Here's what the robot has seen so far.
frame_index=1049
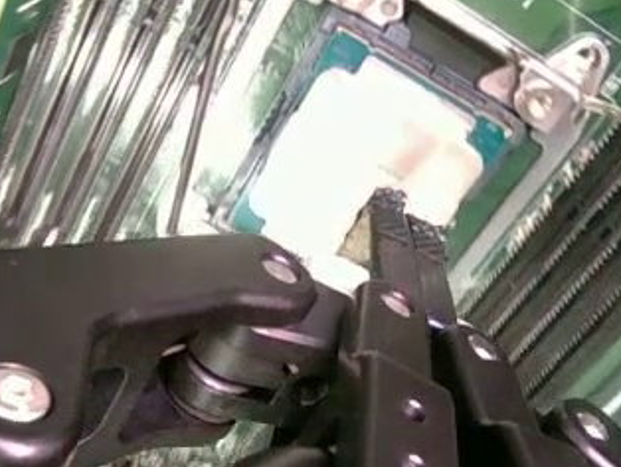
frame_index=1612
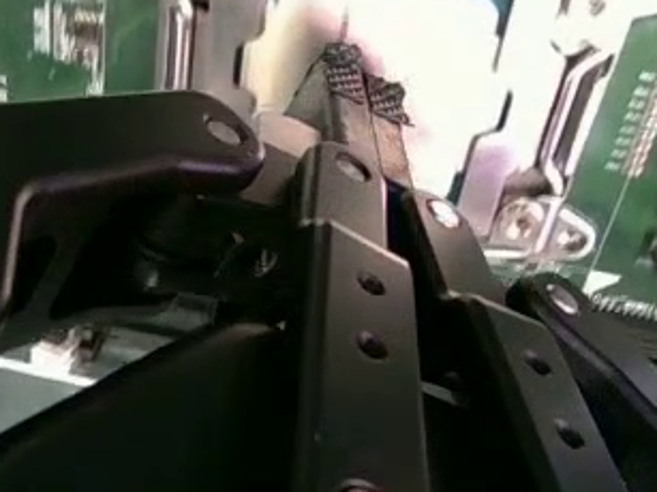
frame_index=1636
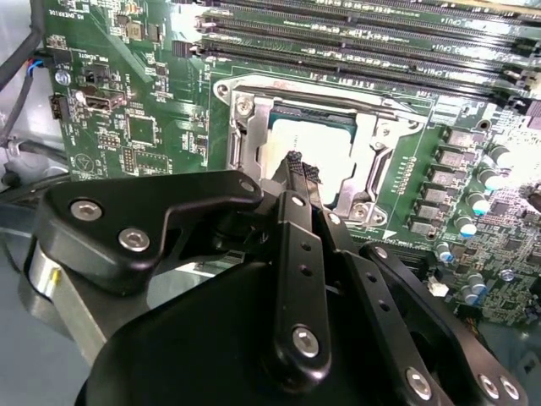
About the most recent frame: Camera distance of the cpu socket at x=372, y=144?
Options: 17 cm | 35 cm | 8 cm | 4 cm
17 cm
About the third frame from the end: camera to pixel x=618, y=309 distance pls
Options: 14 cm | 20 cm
20 cm
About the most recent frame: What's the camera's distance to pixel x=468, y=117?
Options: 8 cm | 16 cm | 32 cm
16 cm
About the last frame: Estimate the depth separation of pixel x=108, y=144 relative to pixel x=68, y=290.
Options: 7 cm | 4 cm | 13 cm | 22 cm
13 cm
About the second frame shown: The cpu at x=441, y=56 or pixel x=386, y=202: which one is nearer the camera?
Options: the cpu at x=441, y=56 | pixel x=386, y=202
pixel x=386, y=202
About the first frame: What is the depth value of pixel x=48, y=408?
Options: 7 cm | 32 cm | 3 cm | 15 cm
7 cm
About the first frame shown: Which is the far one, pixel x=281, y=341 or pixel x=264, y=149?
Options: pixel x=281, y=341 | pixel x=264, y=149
pixel x=264, y=149
